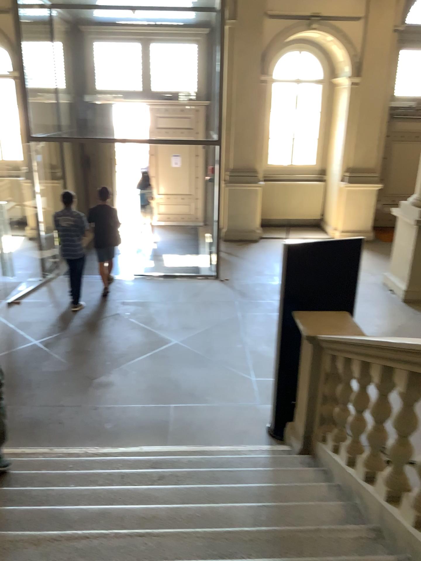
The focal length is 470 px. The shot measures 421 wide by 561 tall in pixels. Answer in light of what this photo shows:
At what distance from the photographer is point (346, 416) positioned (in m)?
3.17

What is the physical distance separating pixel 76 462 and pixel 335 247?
261 centimetres

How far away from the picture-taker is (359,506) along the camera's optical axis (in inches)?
104

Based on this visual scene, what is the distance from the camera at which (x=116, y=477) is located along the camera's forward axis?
10.3 feet

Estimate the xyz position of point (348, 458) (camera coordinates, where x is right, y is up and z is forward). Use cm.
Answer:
(92, -121, 309)

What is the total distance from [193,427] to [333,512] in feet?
6.29

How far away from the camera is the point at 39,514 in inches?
101

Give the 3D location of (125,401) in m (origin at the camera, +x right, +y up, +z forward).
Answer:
(-0.87, -1.30, 4.79)

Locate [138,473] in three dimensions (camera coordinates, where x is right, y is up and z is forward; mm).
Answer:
(-496, -1382, 3254)

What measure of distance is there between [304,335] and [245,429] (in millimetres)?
1288

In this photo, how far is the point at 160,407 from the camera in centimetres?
466

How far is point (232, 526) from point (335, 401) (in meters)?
1.32

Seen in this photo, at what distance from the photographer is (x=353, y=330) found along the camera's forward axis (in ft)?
11.2

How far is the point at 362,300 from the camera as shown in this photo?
4117 mm

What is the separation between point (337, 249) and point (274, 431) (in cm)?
175

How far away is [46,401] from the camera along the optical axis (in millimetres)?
4816

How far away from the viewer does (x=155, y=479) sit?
122 inches
